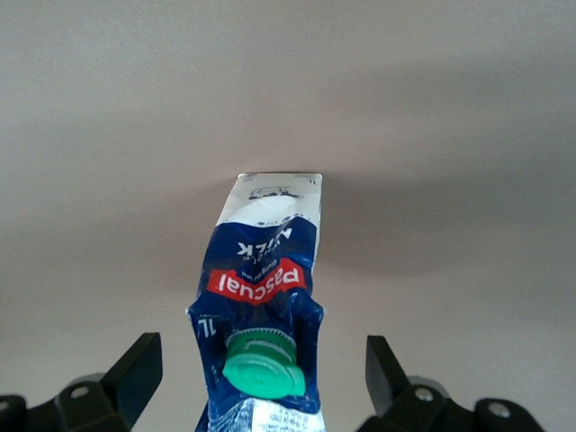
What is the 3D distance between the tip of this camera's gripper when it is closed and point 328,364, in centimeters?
27.5

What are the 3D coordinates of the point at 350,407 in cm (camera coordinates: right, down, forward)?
(7.6, 24.0, 43.7)

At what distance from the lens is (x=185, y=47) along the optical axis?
270mm

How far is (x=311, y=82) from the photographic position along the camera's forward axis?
27.6cm

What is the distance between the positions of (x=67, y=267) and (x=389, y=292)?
1.121ft

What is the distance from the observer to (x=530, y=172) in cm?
29.6

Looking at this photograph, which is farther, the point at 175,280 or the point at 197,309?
the point at 175,280

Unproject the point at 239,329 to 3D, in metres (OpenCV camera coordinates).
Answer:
(-0.021, 0.048, 0.147)

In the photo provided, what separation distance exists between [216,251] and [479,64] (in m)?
0.240

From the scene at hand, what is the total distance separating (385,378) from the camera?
0.386ft

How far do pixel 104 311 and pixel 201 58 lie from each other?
29.8 cm

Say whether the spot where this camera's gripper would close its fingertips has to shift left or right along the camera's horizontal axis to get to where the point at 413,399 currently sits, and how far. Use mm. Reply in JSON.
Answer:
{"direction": "right", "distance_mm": 47}

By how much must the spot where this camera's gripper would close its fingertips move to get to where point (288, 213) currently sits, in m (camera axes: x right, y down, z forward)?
(0.010, -0.062, 0.053)

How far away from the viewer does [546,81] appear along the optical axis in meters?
0.265

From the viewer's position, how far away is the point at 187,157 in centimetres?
30.9

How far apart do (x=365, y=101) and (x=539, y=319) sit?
0.294 m

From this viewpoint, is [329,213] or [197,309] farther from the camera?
[329,213]

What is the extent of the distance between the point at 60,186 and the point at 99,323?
0.557ft

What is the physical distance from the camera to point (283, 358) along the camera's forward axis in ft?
0.462

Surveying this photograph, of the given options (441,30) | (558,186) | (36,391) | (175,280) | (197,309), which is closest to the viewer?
(197,309)

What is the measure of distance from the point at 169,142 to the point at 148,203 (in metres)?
0.066

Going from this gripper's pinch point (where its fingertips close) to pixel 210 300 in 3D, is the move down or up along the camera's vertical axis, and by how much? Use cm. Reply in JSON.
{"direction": "up", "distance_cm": 2.4}

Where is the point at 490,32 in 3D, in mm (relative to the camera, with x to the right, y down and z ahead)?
(148, -136, 253)

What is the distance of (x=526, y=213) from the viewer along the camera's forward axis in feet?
1.024

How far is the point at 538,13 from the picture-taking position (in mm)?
247

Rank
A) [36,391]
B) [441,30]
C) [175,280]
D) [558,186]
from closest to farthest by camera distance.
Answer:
[441,30]
[558,186]
[175,280]
[36,391]

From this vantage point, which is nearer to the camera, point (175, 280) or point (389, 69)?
point (389, 69)
